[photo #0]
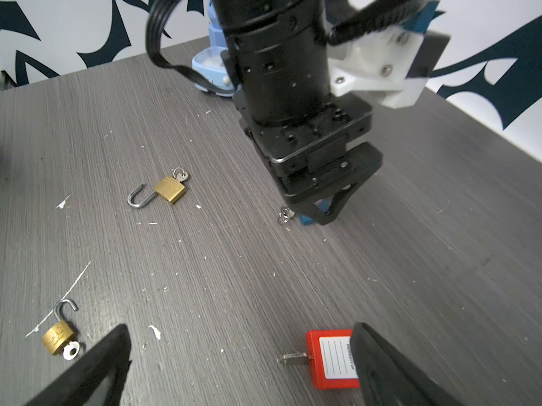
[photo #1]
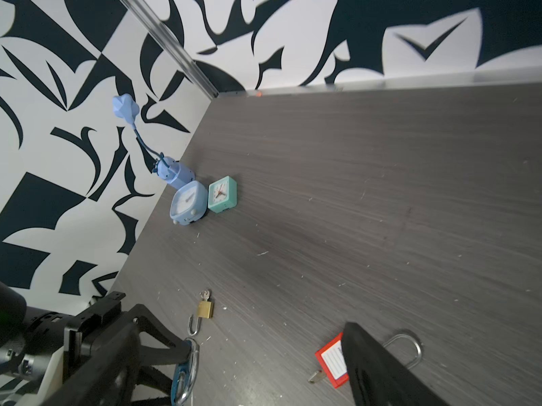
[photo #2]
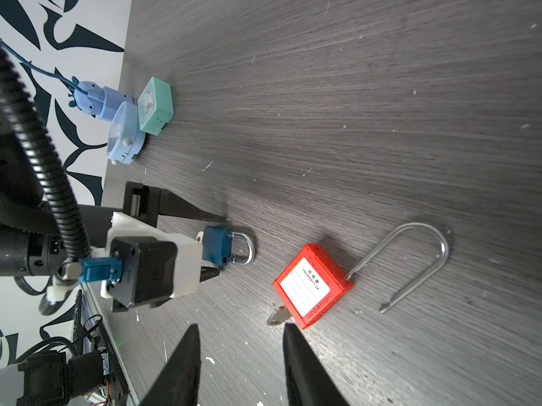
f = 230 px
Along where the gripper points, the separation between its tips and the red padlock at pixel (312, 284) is 5.8 cm.
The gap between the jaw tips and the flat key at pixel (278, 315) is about 11.5 cm.
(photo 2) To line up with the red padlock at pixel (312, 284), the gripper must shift right.
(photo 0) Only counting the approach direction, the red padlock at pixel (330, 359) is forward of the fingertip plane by 5.1 cm.
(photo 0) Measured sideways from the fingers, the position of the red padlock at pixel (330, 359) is 7.3 cm right.
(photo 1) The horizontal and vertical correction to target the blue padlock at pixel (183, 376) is 5.3 cm left and 13.5 cm down.
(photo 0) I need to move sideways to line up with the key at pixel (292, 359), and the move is 4.5 cm right.
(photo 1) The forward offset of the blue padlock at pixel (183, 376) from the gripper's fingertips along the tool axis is 5.9 cm.
